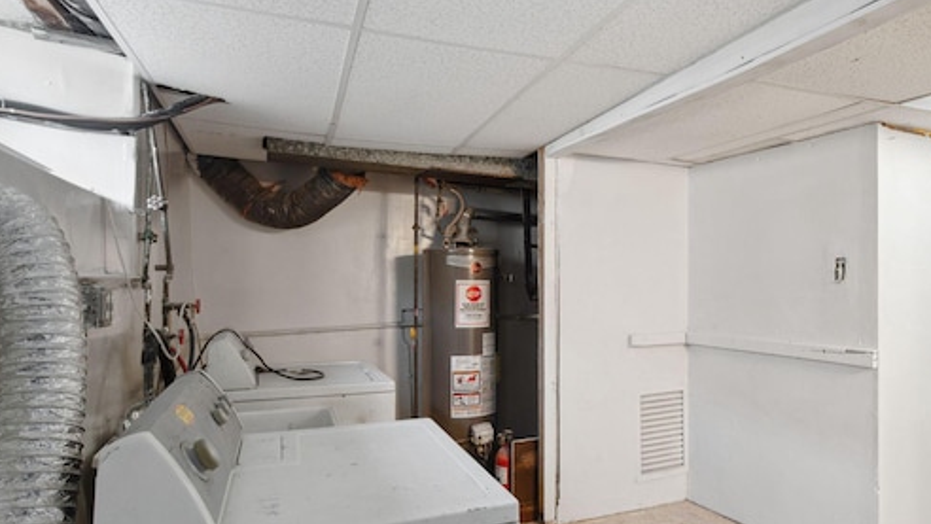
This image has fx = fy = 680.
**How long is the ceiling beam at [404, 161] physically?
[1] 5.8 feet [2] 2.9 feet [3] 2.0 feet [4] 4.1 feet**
1

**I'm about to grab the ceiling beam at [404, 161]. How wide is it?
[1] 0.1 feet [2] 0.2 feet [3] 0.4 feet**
3

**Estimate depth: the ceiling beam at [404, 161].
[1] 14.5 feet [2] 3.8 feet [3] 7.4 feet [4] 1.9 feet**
1

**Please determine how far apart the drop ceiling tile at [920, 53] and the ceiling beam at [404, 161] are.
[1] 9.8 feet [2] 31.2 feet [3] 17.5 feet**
1

